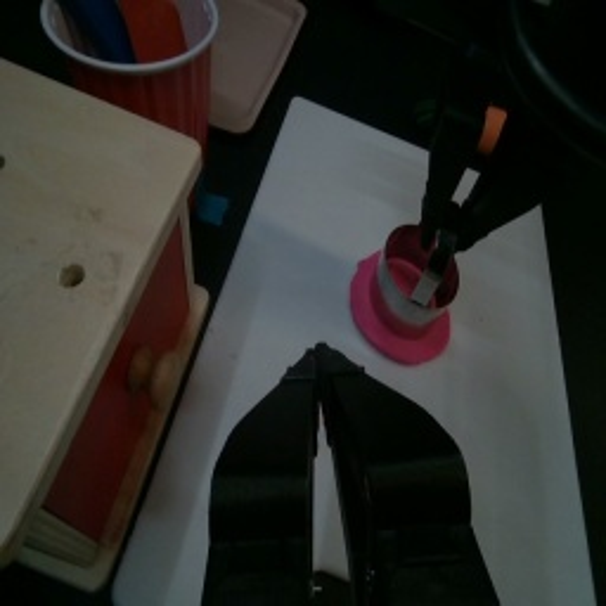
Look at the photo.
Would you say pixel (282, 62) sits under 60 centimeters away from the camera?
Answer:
Yes
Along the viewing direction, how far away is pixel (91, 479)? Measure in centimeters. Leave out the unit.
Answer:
15.8
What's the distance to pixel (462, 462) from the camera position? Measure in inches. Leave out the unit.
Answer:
2.9
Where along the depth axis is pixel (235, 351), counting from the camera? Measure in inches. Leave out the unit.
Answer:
9.5
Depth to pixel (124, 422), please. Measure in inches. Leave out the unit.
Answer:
7.0
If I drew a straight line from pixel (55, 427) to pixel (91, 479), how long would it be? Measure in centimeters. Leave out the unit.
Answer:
5.4
